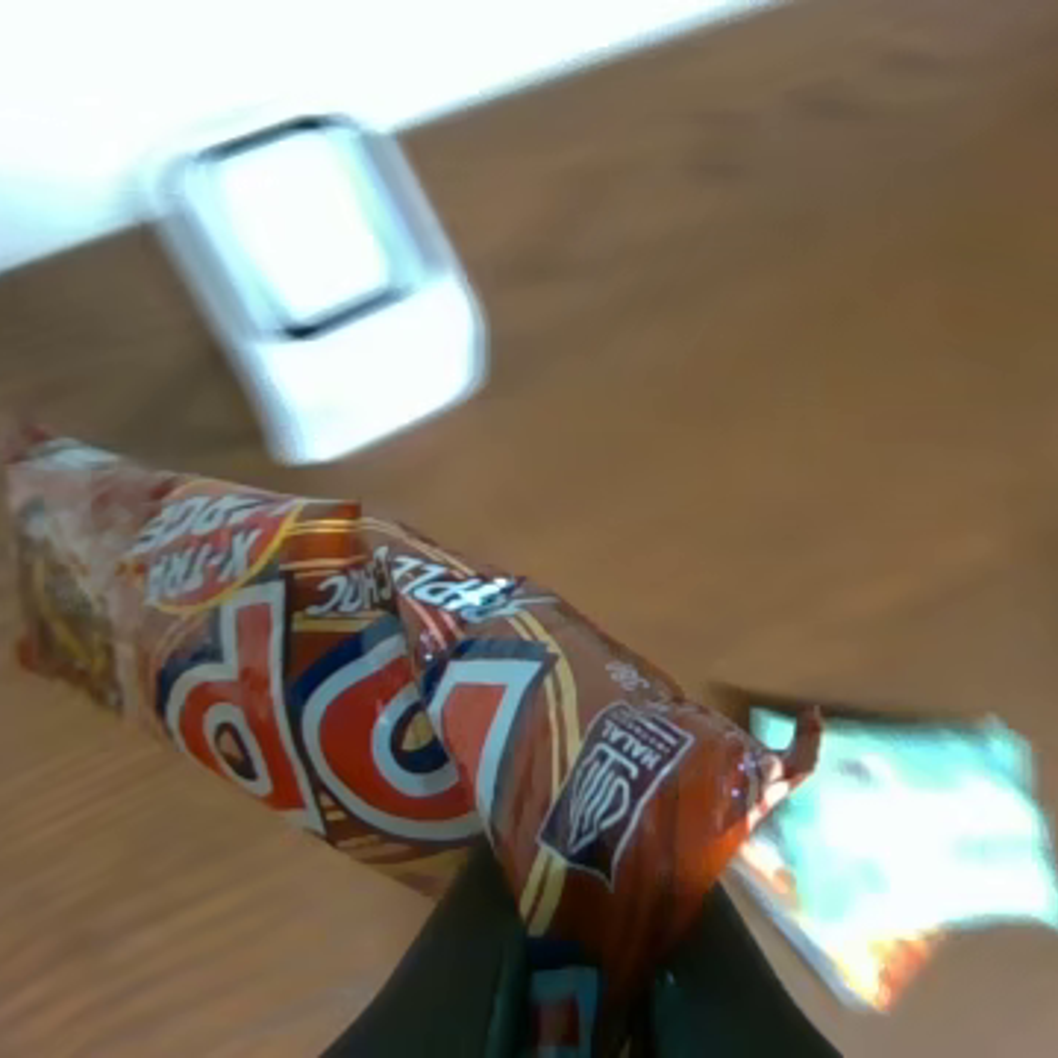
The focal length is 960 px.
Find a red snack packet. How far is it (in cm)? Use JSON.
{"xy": [362, 671], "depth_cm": 9.3}
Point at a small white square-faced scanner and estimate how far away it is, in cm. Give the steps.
Pixel: (304, 233)
Edges: (251, 130), (399, 427)
Size in pixels = √((399 - 251)² + (427 - 130)²) = 332 px
Physical size ≈ 13.2 cm
Distance = focal length · physical size / size in pixels = 960 · 13.2 / 332 = 38.2 cm
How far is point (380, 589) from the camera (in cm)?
9.5
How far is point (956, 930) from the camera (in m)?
0.397
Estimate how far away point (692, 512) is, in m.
0.449
